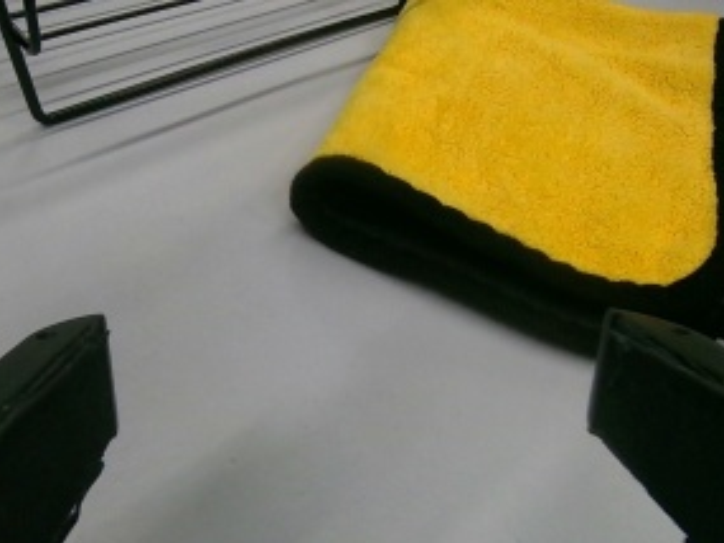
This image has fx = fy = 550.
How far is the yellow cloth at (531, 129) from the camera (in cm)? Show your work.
Actual size ≈ 14.3 cm
Opposite edges: (345, 104), (713, 155)
Apparent size = √((713 - 345)² + (155 - 104)²) = 372 px
Distance from the camera = focal length × actual size / apparent size = 550 × 14.3 / 372 = 21.1 cm
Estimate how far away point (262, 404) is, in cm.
15.0
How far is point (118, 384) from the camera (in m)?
0.149
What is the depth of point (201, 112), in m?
0.224
